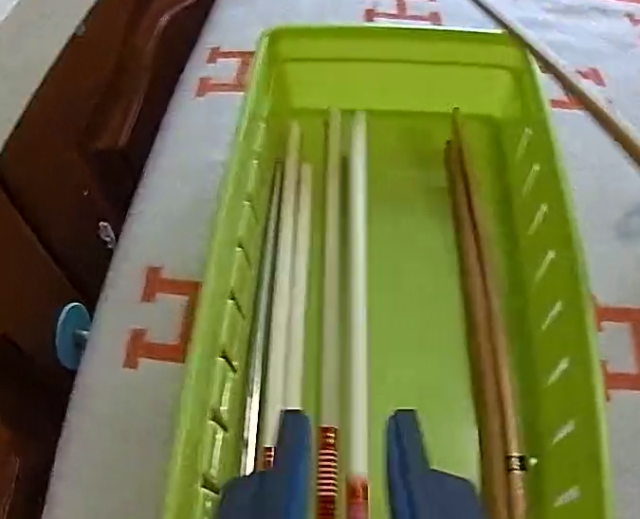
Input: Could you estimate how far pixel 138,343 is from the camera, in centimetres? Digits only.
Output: 21.7
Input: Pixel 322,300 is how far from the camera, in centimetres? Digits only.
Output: 21.8
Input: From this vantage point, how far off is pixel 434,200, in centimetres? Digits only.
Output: 24.3
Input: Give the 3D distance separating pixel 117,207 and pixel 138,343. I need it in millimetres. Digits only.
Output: 158
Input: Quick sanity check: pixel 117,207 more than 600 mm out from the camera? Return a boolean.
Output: False
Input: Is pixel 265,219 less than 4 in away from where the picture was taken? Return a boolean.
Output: False
